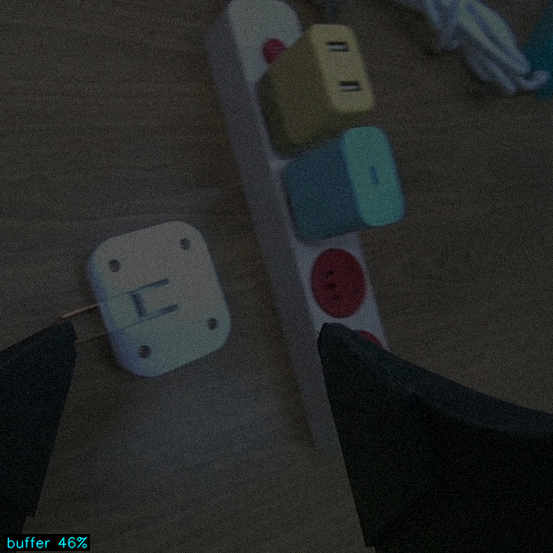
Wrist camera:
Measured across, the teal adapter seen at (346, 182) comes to 0.051 m.
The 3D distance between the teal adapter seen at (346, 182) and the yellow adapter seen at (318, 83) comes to 0.043 m.
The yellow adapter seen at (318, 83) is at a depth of 0.188 m.
